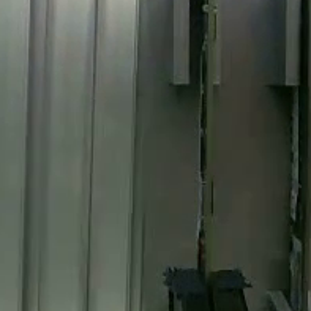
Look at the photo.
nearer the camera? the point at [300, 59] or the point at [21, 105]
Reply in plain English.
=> the point at [300, 59]
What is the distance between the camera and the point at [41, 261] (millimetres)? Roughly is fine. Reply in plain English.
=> 236 mm, roughly.
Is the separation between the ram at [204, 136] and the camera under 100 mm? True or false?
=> False
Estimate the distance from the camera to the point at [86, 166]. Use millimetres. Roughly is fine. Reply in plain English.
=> It's 232 mm away.
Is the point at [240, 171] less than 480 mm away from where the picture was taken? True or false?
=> True
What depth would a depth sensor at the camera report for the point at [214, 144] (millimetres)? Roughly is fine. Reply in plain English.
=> About 221 mm from the camera.
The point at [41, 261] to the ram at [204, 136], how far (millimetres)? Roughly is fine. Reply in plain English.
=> Just about 77 mm.
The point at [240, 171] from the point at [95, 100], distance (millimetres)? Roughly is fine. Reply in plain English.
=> Straight line: 59 mm.
